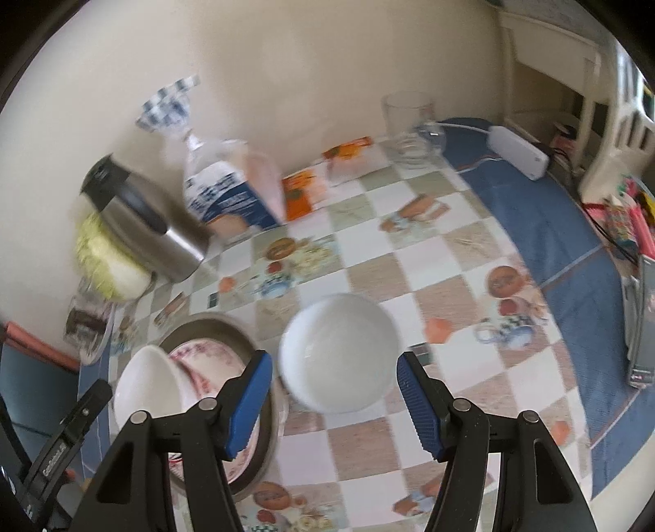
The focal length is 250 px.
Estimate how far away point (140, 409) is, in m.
0.20
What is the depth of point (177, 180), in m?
0.41
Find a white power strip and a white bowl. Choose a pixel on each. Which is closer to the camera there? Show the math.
White power strip: pixel (526, 157), depth ≈ 27.6 cm
White bowl: pixel (339, 350), depth ≈ 25.0 cm
Compare the depths: 25.0 < 27.6
Closer to the camera: white bowl
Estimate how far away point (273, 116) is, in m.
0.36
